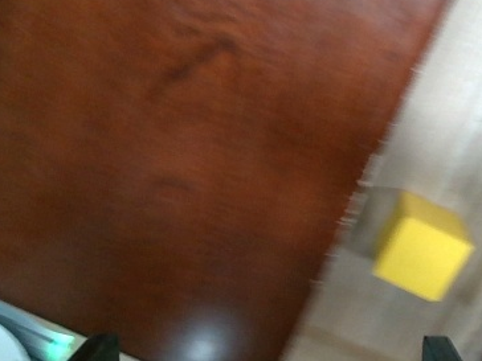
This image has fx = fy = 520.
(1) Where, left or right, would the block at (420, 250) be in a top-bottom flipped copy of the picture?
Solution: right
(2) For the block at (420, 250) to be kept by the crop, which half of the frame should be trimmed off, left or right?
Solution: left
